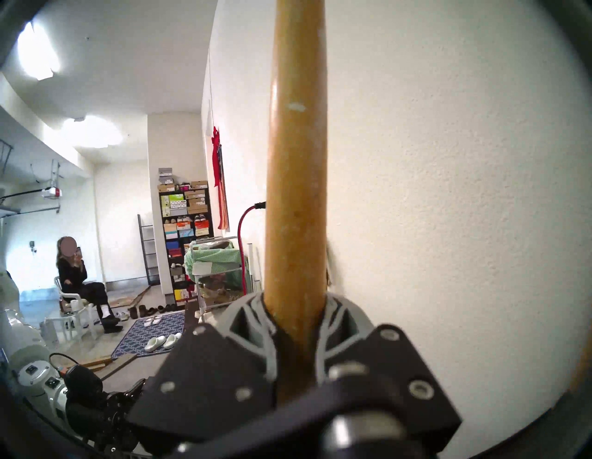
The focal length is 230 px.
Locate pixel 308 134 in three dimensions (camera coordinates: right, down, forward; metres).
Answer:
(0.006, -0.035, 0.087)

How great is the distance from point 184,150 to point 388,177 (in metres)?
3.918

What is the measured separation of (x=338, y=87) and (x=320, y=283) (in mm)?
449

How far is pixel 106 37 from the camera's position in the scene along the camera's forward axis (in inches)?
67.73

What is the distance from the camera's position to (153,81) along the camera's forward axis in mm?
2712

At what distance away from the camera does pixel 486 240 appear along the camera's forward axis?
0.220 metres

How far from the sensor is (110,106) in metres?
2.937

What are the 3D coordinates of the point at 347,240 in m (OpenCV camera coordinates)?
(0.110, 0.033, 0.452)

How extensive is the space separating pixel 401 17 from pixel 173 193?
3.648 metres

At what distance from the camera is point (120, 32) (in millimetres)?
1739

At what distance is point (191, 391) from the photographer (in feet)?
0.174

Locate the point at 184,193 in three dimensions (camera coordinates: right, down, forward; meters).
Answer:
(-1.670, -0.485, 3.391)

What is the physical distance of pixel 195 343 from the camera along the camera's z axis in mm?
72

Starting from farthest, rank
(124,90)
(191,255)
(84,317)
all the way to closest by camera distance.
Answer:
(124,90), (84,317), (191,255)

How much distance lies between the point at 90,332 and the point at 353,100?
3.786 m

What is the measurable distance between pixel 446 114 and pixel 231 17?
1.623m

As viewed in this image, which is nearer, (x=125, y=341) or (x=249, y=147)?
(x=249, y=147)

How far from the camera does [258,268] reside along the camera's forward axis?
1.101m

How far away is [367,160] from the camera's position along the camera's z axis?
0.379 meters

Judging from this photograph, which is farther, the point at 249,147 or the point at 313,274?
the point at 249,147

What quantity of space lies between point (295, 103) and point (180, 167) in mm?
3961

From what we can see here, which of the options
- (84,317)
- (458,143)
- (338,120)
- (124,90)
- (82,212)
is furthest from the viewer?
(82,212)

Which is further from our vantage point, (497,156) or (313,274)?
(497,156)
